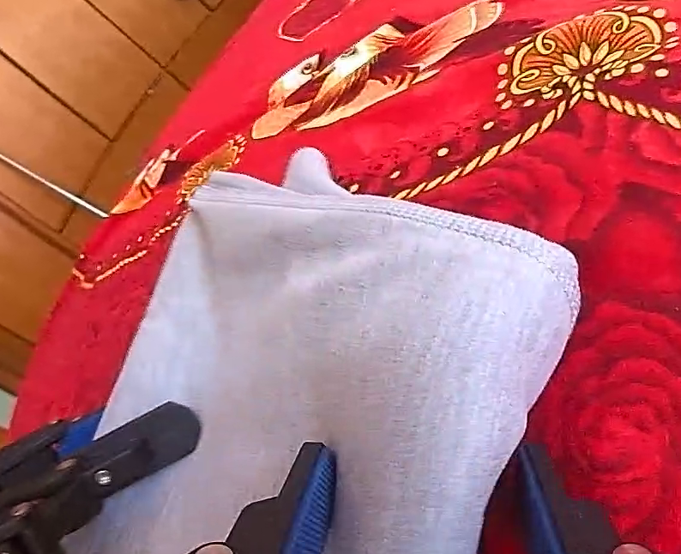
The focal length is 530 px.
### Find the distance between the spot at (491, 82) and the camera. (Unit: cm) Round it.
The spot at (491, 82) is at a depth of 21 centimetres.

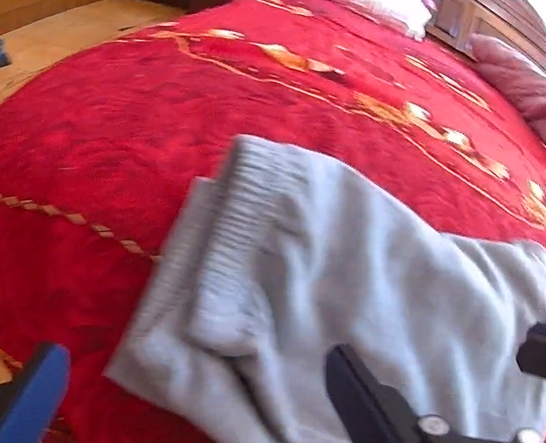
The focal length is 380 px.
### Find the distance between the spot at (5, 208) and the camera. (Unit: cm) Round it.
The spot at (5, 208) is at a depth of 19 centimetres.

